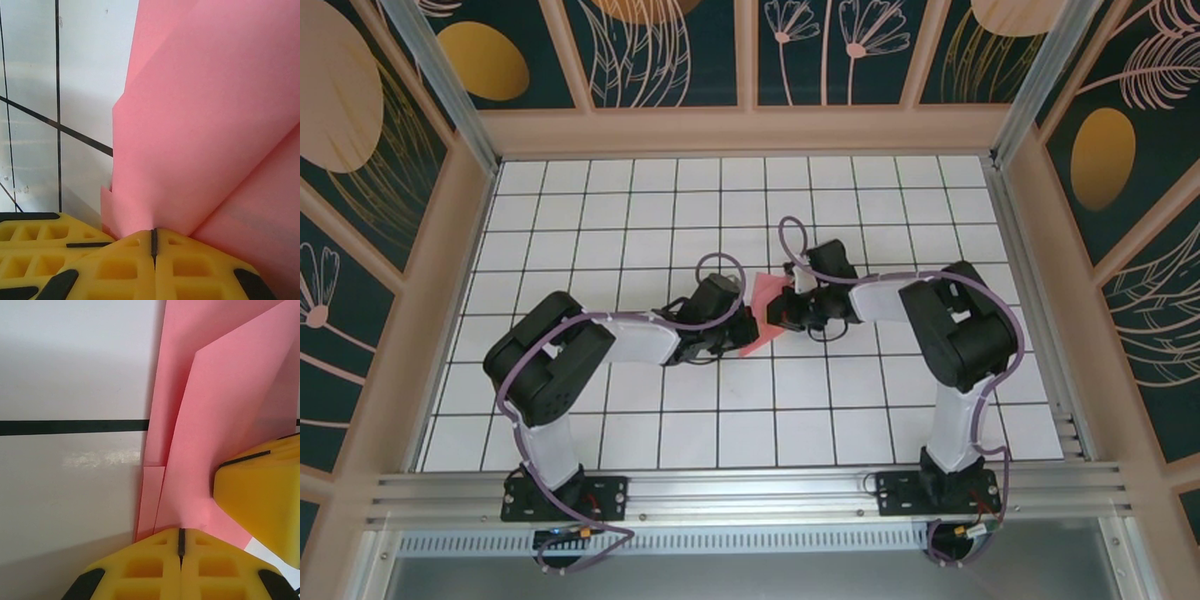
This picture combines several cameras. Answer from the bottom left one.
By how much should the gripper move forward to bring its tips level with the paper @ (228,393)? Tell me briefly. Looks like 37mm.
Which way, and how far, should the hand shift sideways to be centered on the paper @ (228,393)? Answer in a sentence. I'd say 20mm to the right.
